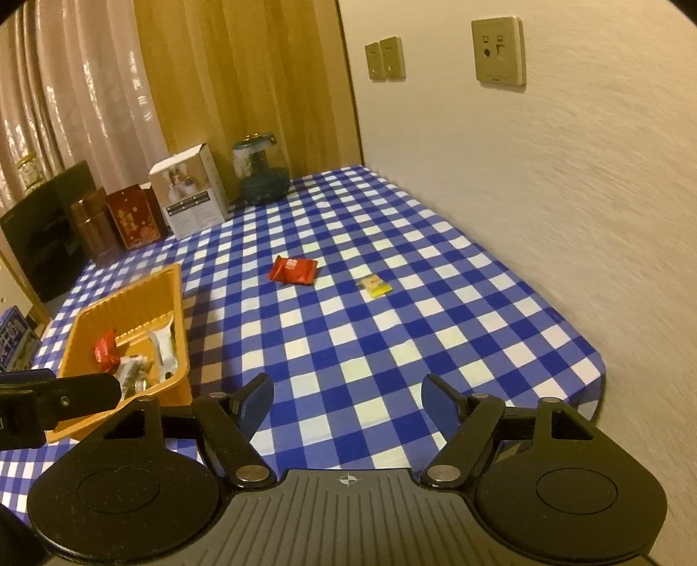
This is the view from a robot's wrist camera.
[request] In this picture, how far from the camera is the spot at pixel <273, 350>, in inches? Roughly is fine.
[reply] 15
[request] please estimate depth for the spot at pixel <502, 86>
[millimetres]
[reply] 291
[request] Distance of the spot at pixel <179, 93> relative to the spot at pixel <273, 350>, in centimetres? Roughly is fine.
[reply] 70
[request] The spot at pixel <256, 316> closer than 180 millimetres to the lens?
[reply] No
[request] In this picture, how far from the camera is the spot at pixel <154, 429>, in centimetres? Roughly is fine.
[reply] 7
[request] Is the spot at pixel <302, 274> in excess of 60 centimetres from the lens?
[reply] No
